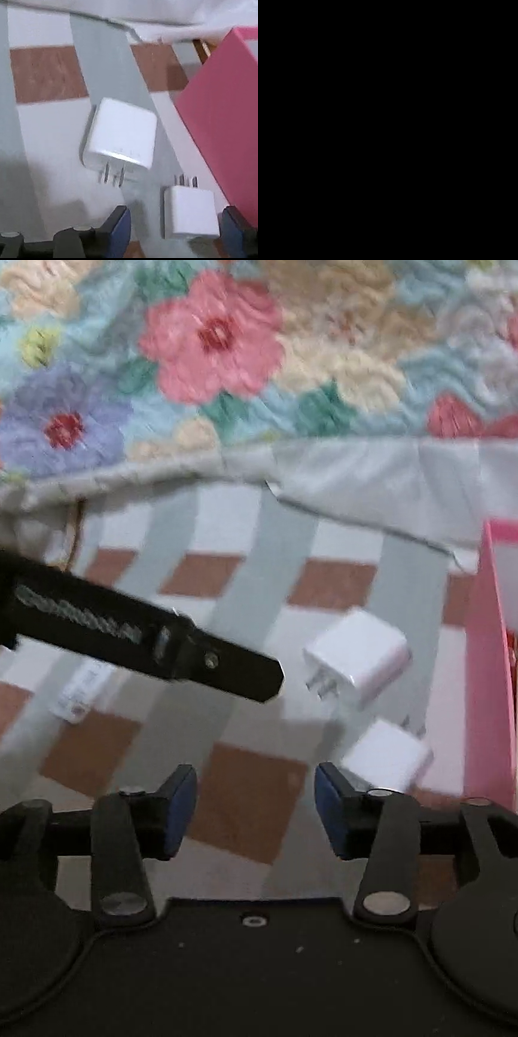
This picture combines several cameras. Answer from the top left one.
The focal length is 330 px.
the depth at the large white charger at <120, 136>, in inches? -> It's 10.1 inches away.
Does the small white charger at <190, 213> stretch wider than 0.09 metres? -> No.
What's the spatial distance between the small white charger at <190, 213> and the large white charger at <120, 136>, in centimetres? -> About 8.2 centimetres.
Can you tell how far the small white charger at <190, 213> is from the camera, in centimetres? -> Approximately 25.7 centimetres.
